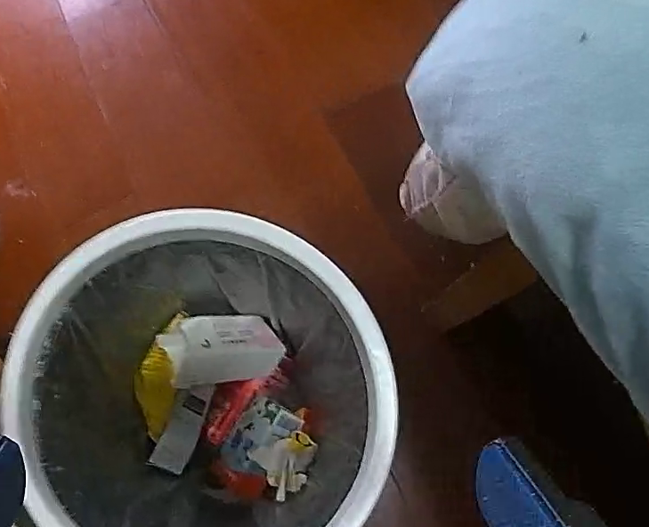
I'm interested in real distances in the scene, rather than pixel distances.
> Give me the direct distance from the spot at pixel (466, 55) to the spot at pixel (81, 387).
0.341 m
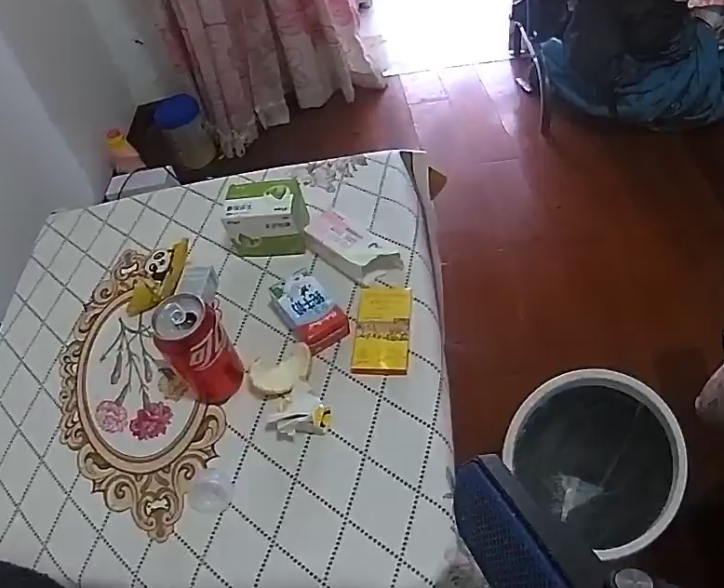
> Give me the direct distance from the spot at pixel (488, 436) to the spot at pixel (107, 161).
1.242 m
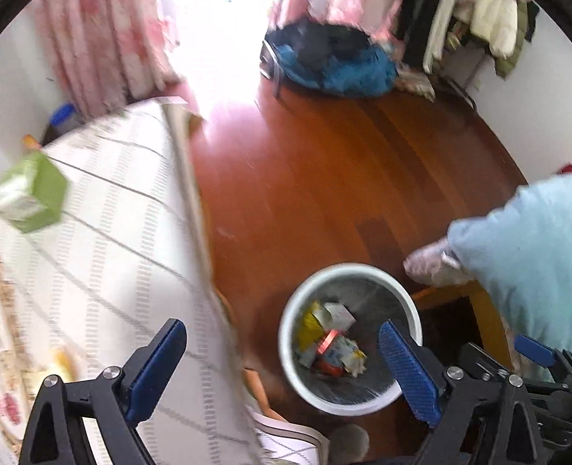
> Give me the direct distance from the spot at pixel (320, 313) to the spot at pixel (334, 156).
0.607 m
